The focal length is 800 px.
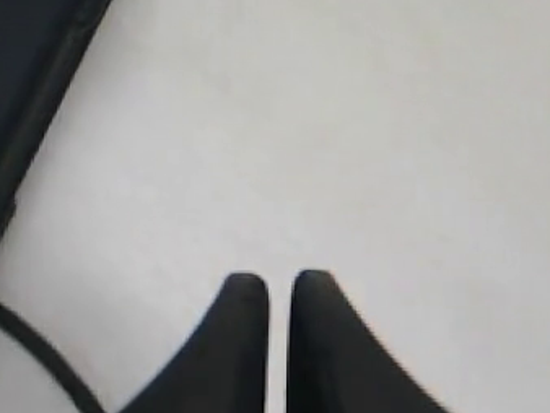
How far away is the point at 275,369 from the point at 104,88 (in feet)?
0.683

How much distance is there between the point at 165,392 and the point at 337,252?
24.5 centimetres

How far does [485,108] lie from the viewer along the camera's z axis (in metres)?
0.352

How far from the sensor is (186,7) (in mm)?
319

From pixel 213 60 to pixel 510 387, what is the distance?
0.179 meters

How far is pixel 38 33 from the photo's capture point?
24.5 cm

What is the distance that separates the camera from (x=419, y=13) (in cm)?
34.9

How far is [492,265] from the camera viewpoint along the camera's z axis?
342mm

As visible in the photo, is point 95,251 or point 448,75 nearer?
point 95,251

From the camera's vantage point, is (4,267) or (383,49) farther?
(383,49)

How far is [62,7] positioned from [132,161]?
0.075 metres

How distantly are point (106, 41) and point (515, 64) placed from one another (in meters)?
0.180

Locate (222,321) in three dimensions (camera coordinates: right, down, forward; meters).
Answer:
(-0.006, 0.014, 0.099)

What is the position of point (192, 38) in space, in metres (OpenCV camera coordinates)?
(-0.033, -0.068, 0.319)

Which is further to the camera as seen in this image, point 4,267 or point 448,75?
point 448,75

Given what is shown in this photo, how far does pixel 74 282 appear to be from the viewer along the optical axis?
295 mm

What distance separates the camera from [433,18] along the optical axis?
0.350 meters

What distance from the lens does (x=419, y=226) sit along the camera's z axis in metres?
0.336

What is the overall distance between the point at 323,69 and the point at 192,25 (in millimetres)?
57

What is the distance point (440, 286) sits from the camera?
0.335m

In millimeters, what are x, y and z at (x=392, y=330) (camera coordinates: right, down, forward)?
(47, 49, 326)
